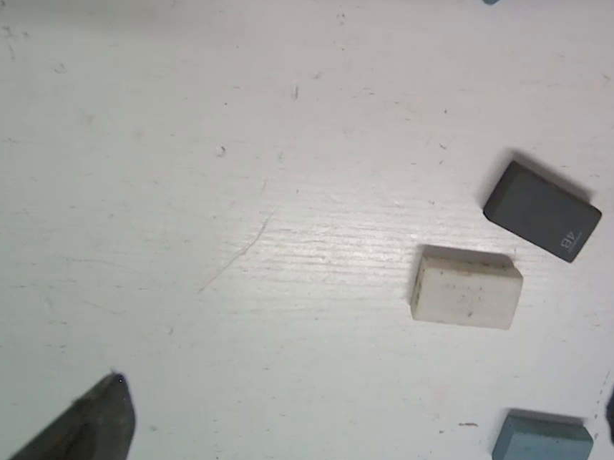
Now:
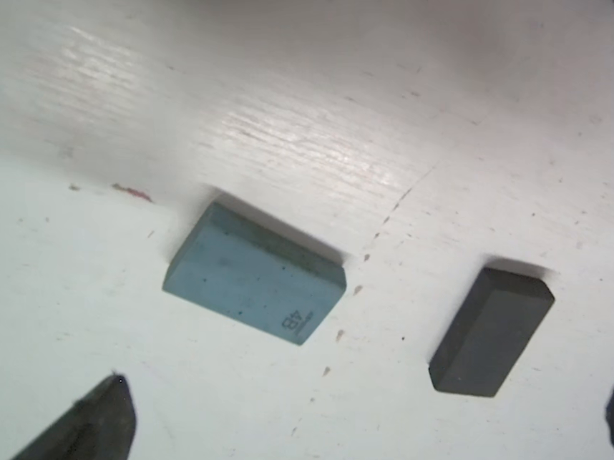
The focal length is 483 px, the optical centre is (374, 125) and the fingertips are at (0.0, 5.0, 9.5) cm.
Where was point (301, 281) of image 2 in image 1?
[567, 446]
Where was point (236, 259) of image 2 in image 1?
[532, 445]
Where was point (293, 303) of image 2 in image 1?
out of view
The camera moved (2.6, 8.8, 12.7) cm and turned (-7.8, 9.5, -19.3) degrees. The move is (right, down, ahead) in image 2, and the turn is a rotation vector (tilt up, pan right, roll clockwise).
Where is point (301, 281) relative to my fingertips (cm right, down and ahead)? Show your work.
Same point in image 1: (567, 446)
Lens distortion: small, but non-square pixels can throw off triangulation
Depth ≈ 13.4 cm
Right of the camera ≈ -2.0 cm
Down from the camera ≈ 4.1 cm
From the fingertips = (right, down, depth) - fingertips = (-2.0, 4.1, 13.4) - (0.0, 5.0, 9.5) = (-2.0, -0.9, 3.9) cm
Is that point where the fingertips would close? no
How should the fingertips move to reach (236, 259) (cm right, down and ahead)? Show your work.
Same point in image 1: (532, 445)
Lens distortion: small, but non-square pixels can throw off triangulation
Depth ≈ 12.7 cm
Right of the camera ≈ -3.6 cm
Down from the camera ≈ 3.3 cm
From the fingertips = (right, down, depth) - fingertips = (-3.6, 3.3, 12.7) - (0.0, 5.0, 9.5) = (-3.6, -1.7, 3.2) cm
Is that point where the fingertips would close? no
